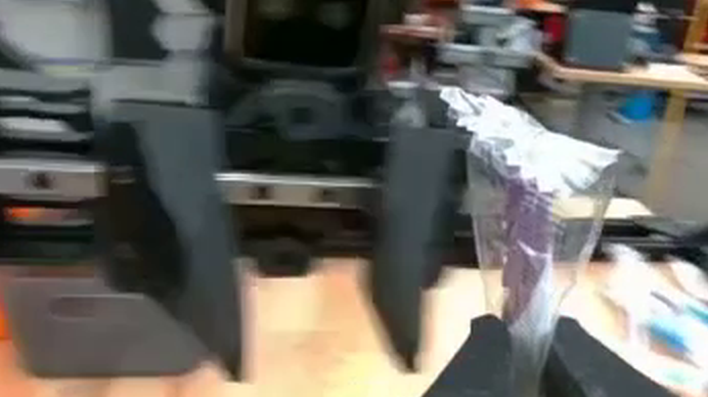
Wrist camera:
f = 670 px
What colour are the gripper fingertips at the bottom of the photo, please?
The gripper fingertips are black or very dark grey.
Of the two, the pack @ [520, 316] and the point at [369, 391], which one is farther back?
Out of the pack @ [520, 316] and the point at [369, 391], the one further from the camera is the point at [369, 391].
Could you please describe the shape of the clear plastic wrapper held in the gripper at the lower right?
It flares out towards the top and narrows to where it is gripped, a bit like a cone.
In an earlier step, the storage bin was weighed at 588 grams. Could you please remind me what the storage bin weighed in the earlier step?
The storage bin weighed 588 grams.
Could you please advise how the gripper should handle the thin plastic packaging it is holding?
Keep a gentle but steady grip and move slowly, so the thin plastic doesn't tear or slip.
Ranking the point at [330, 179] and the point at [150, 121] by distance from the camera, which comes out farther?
Between the point at [330, 179] and the point at [150, 121], the object deeper in the scene is the point at [330, 179].
